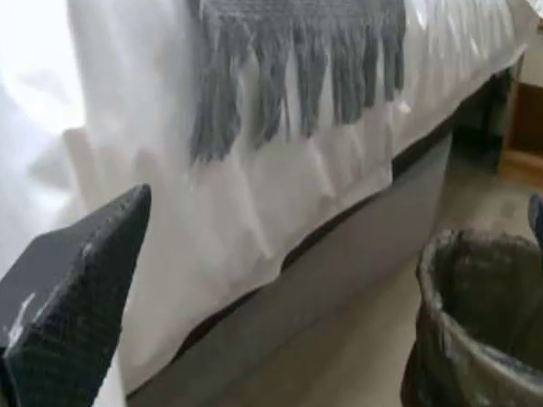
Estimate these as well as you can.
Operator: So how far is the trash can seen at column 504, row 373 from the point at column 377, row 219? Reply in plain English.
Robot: The distance of the trash can seen at column 504, row 373 from the point at column 377, row 219 is about 550 millimeters.
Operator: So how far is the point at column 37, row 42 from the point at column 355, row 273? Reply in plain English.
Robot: The distance of the point at column 37, row 42 from the point at column 355, row 273 is about 754 millimeters.
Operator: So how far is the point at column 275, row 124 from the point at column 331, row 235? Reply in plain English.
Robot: The distance of the point at column 275, row 124 from the point at column 331, row 235 is about 391 millimeters.
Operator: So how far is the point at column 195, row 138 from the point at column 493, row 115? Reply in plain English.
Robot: The distance of the point at column 195, row 138 from the point at column 493, row 115 is about 1693 millimeters.
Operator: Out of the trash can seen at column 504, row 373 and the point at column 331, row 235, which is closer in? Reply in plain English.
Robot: Of the trash can seen at column 504, row 373 and the point at column 331, row 235, nearest the camera position is the trash can seen at column 504, row 373.
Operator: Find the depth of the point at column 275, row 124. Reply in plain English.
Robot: The estimated depth of the point at column 275, row 124 from the camera is 431 millimeters.
